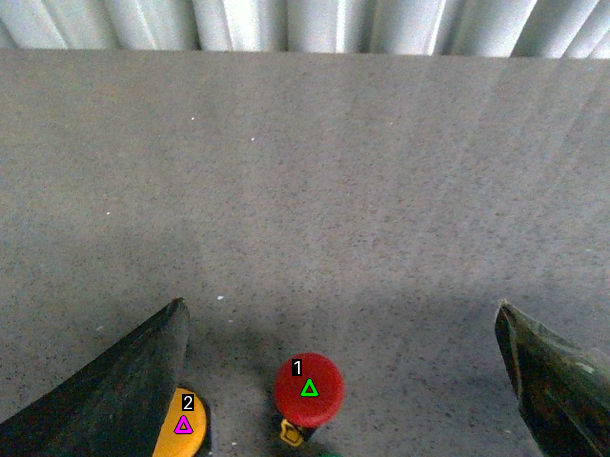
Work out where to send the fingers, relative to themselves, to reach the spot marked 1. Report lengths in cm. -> left 0.6 cm / down 9.9 cm / forward 5.4 cm
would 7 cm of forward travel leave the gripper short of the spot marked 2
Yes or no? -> no
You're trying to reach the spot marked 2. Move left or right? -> left
